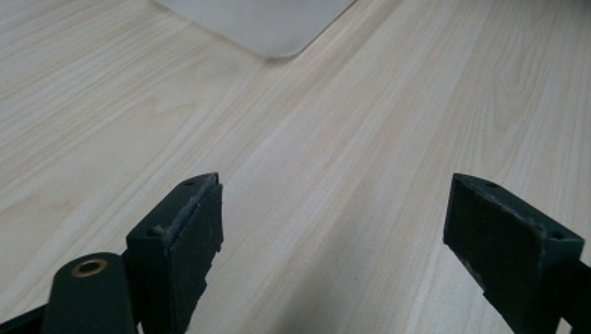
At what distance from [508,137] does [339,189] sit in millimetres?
121

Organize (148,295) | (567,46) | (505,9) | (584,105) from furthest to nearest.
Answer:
1. (505,9)
2. (567,46)
3. (584,105)
4. (148,295)

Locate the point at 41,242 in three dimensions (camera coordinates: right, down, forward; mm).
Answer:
(-108, 32, 142)

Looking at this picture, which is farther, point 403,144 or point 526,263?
point 403,144

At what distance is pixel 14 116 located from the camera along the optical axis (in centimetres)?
17.9

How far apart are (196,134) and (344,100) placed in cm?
9.2

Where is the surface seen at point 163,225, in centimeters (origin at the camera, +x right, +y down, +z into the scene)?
(-2.7, 1.2, 6.9)

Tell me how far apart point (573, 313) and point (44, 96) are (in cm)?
24.2

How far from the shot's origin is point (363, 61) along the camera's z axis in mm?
233

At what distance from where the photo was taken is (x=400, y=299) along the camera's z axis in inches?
5.59

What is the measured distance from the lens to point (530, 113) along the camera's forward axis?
0.22 metres

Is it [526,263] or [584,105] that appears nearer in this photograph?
[526,263]

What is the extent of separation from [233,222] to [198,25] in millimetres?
156

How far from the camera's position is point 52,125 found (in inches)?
6.99

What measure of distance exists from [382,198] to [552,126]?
5.58 inches

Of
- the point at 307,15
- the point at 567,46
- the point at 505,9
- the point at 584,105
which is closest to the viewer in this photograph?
the point at 307,15

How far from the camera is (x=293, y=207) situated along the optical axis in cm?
16.3

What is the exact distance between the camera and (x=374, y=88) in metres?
0.22

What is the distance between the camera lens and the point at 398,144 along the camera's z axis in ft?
0.63

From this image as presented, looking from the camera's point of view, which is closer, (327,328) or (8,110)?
(327,328)

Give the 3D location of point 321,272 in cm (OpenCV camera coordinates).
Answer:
(1.2, 4.7, 14.6)

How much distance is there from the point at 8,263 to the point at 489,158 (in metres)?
0.24

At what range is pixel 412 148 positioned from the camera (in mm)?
192
